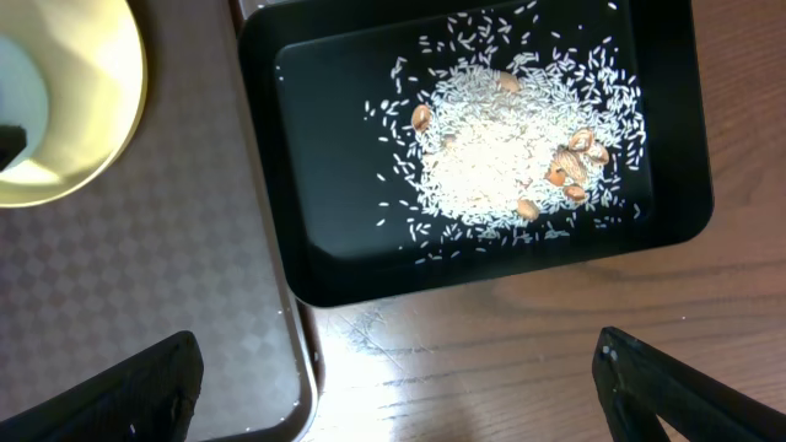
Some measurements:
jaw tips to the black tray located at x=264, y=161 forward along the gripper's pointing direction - 176 millimeters
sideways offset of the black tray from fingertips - left 81 millimeters
